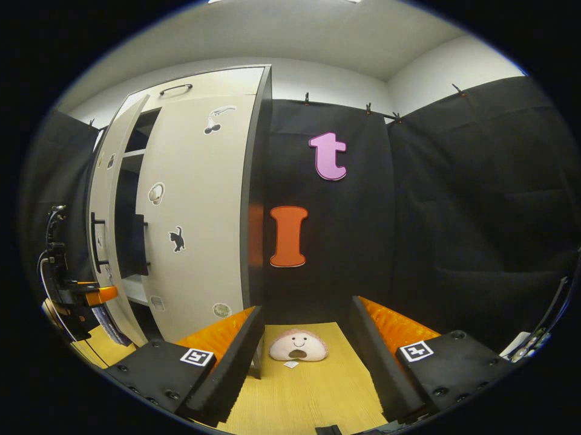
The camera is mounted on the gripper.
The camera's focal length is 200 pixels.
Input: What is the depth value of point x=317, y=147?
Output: 93.9cm.
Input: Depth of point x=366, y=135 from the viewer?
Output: 97.1cm.
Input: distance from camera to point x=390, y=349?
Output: 6.6cm.
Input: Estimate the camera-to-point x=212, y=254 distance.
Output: 38.0cm.
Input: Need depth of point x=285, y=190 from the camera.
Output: 91.7cm.
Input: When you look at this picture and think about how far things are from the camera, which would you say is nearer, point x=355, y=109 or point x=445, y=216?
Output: Point x=445, y=216.
